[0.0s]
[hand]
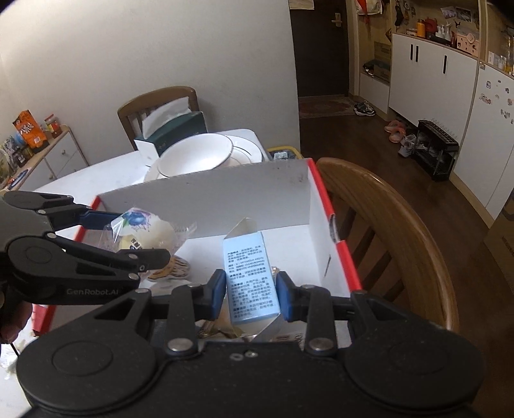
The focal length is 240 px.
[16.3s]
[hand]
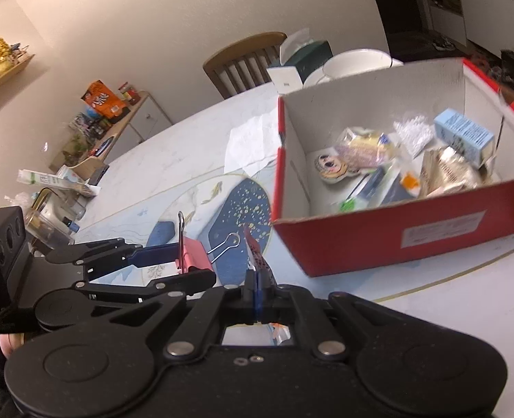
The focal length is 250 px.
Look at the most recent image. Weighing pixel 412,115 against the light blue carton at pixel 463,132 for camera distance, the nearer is the light blue carton at pixel 463,132.
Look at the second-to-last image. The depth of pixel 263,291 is 132 millimeters.
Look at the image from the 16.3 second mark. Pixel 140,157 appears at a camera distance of 715 millimeters.
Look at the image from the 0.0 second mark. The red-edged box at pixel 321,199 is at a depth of 214 millimeters.
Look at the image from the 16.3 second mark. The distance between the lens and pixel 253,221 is 357 millimeters.
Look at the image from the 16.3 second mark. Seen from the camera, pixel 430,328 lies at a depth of 56 millimeters.
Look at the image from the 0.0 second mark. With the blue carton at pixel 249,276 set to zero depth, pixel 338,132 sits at 1850 millimeters.
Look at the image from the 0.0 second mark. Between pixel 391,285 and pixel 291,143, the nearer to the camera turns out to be pixel 391,285.
